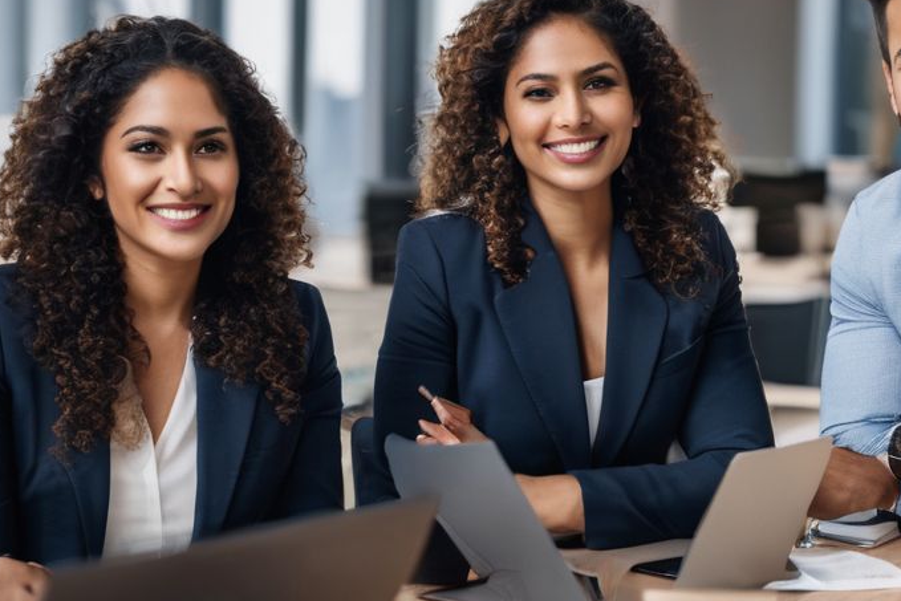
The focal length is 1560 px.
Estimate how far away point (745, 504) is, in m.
1.69
